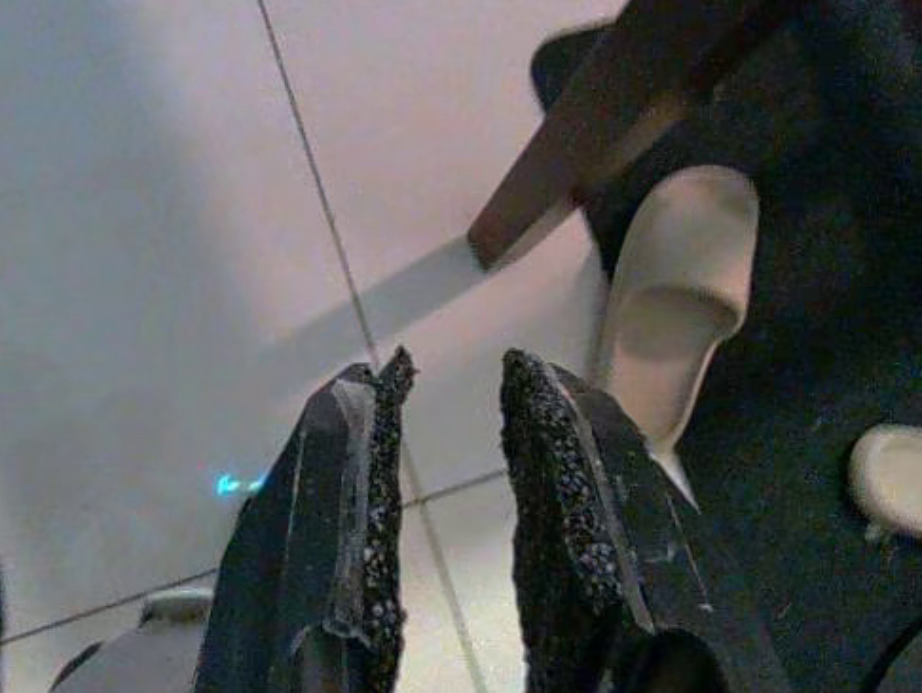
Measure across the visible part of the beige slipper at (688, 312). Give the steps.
Actual size ≈ 10.6 cm
Opposite edges: (611, 290), (739, 328)
Size in pixels = √((739 - 611)² + (328 - 290)²) = 134 px
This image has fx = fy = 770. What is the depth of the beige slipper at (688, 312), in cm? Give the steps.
Depth = focal length · actual size / size in pixels = 770 · 10.6 / 134 = 60.9 cm
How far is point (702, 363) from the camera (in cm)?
64.0
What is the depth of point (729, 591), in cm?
7.0
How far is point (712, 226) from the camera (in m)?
0.642
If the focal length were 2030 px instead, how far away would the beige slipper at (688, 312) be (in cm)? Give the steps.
Depth = focal length · actual size / size in pixels = 2030 · 10.6 / 134 = 160.6 cm
